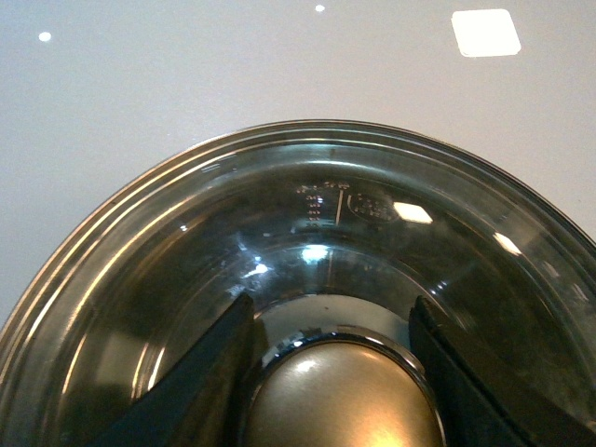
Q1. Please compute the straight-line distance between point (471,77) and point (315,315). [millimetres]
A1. In the real scene, point (471,77) and point (315,315) are separated by 359 millimetres, point to point.

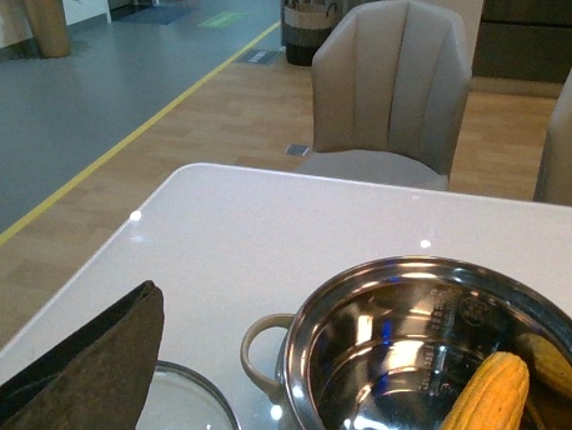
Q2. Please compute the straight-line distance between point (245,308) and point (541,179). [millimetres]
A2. In the real scene, point (245,308) and point (541,179) are separated by 751 millimetres, point to point.

